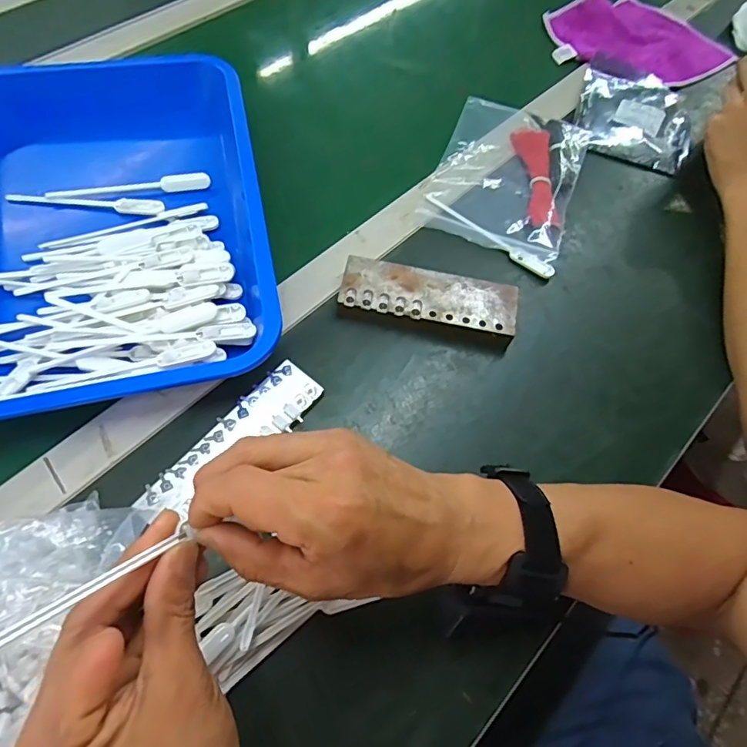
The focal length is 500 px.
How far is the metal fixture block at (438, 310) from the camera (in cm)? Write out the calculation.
Endpoints: (341, 280), (516, 321)
Actual span ≈ 15.5 cm
Span in pixels = √((516 − 341)² + (321 − 280)²) = 180 px
Depth = focal length × actual span / span in pixels = 500 × 15.5 / 180 = 43.1 cm
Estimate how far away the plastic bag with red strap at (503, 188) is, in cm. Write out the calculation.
Endpoints: (520, 110), (484, 247)
Actual span ≈ 14.6 cm
Span in pixels = √((520 − 484)² + (247 − 110)²) = 142 px
Depth = focal length × actual span / span in pixels = 500 × 14.6 / 142 = 51.4 cm
